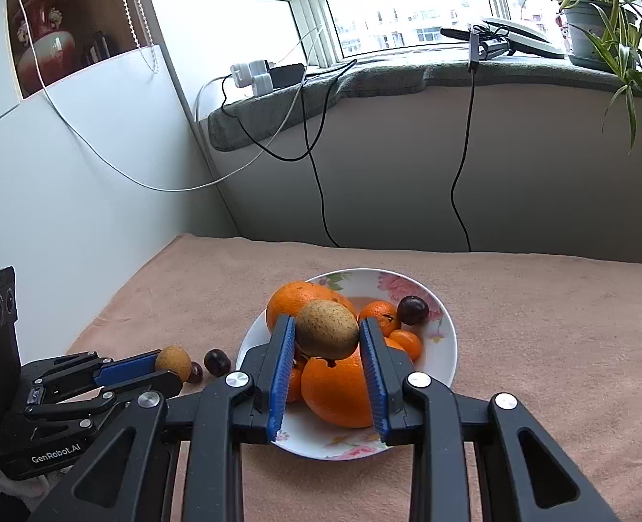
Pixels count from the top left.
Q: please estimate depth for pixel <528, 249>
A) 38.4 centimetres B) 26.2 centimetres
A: A)
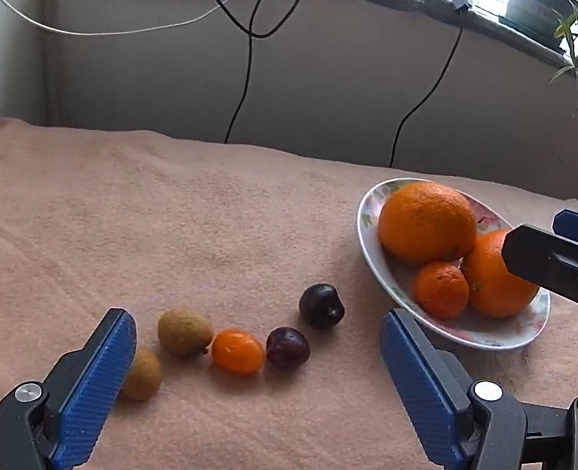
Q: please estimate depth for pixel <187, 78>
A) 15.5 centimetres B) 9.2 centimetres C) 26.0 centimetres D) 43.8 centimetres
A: D)
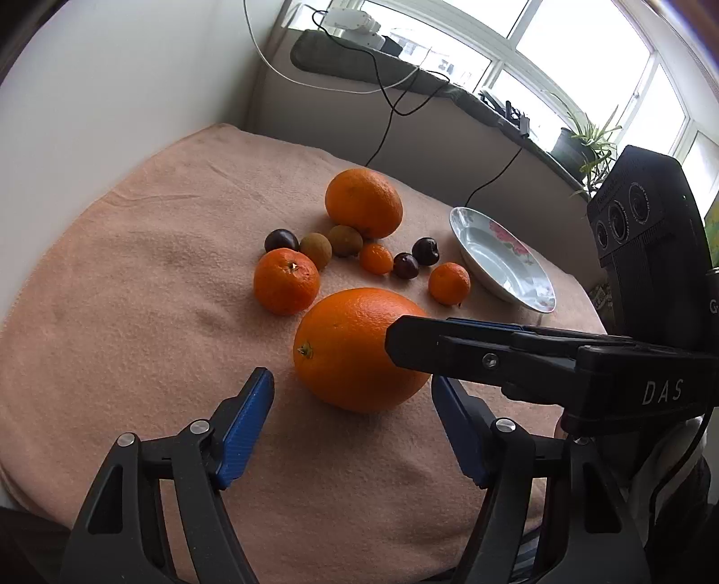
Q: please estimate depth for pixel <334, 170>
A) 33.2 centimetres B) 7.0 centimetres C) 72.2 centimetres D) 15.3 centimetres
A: A)
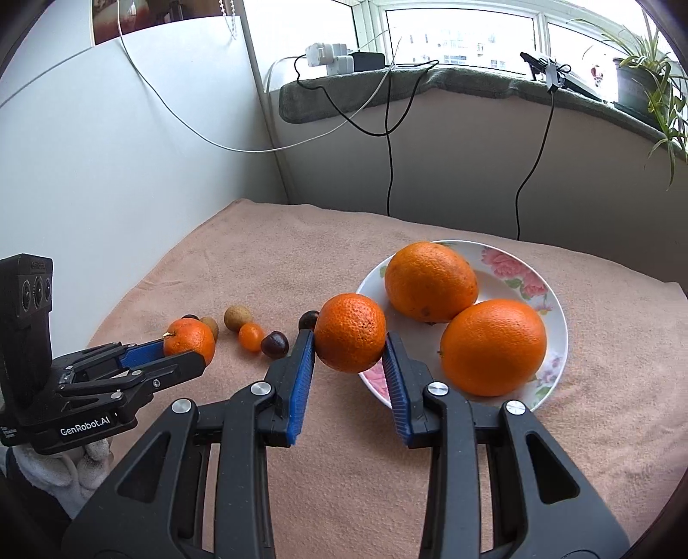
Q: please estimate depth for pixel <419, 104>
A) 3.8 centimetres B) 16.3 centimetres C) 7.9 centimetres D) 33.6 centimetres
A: D)
